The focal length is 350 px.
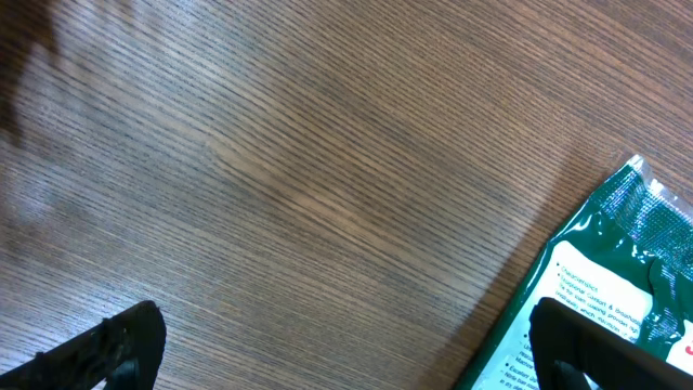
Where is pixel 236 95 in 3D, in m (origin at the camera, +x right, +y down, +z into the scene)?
(-0.046, -0.041, 0.144)

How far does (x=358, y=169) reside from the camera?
5.99 inches

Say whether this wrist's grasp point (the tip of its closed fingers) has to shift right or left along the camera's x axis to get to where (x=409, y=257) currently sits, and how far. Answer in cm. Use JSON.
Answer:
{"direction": "right", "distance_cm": 2.9}

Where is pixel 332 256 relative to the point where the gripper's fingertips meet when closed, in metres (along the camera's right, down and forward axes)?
(-0.006, -0.007, 0.060)

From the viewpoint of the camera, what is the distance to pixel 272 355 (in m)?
0.158

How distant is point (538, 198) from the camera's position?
6.36 inches

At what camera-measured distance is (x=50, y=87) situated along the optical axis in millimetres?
137

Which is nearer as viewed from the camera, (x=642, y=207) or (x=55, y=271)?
(x=55, y=271)

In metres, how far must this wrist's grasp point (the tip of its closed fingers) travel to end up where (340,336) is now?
0.072

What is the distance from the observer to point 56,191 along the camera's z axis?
0.464 ft

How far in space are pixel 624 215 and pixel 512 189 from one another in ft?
0.191

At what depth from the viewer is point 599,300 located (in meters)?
0.170

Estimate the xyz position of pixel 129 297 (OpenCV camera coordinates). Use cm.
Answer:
(-9.3, 4.3, 14.9)

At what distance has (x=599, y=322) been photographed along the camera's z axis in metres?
0.172

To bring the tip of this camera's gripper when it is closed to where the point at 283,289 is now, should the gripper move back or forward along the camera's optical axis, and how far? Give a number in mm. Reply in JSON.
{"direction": "forward", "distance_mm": 60}

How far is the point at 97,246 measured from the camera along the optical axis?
0.146 m

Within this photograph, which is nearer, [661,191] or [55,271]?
[55,271]

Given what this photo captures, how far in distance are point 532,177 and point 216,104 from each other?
0.142m

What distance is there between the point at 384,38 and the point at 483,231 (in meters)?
0.096

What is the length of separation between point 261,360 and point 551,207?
0.151 metres

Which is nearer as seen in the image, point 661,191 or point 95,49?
point 95,49

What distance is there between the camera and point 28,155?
0.456ft

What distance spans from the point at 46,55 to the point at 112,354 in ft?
0.418

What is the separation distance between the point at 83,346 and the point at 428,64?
0.146m

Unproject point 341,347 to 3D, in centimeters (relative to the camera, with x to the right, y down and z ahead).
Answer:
(-0.3, 6.9, 16.1)
